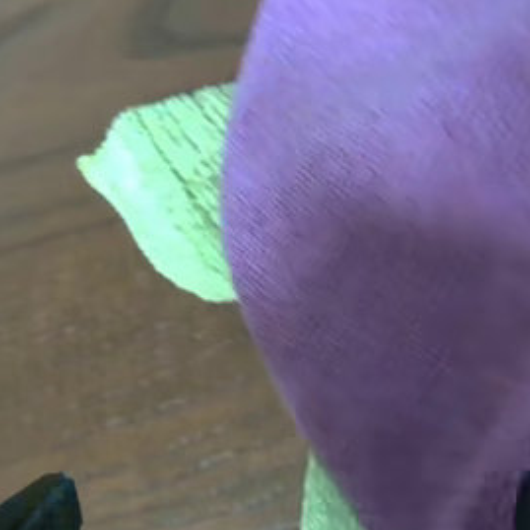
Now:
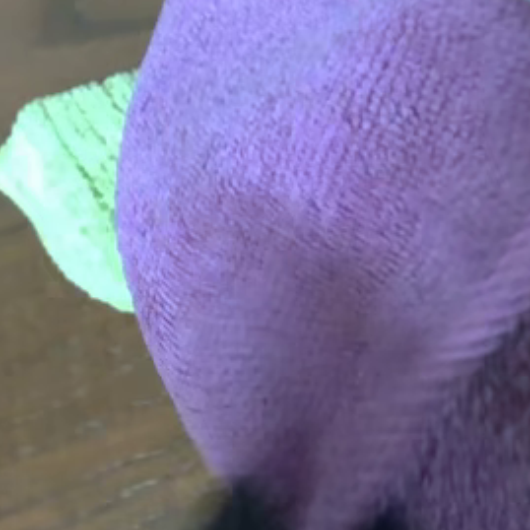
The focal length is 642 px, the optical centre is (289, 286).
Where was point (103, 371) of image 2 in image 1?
[185, 354]
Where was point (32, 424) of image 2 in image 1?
[120, 399]
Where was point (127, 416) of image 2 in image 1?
[206, 395]
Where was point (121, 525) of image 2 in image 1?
[199, 490]
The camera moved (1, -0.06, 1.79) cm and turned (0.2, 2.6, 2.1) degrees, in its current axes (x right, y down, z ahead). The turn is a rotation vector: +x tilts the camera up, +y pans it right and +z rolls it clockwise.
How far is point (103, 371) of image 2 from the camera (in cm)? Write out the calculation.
Match in image 1: (185, 354)
Lens distortion: small
Without the rotation = (185, 354) rotated by (-0.2, -2.6, -2.1) degrees = (157, 361)
Parallax in x = 157 - 103 = 54 px
Pixels from centre = 157 - 289 = -132 px
Depth = (focal length × move right - pixels from centre × move ahead) / parallax = (642 × 1 - (-132) × 1.79) / 54 = (642 - (-236.28)) / 54 = 878.28 / 54 = 16.3 cm
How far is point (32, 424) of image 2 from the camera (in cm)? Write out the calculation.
Match in image 1: (120, 399)
Lens distortion: small
Without the rotation = (120, 399) rotated by (-0.2, -2.6, -2.1) degrees = (93, 410)
Parallax in x = 93 - 32 = 61 px
Pixels from centre = 93 - 289 = -196 px
Depth = (focal length × move right - pixels from centre × move ahead) / parallax = (642 × 1 - (-196) × 1.79) / 61 = (642 - (-350.84)) / 61 = 992.84 / 61 = 16.3 cm
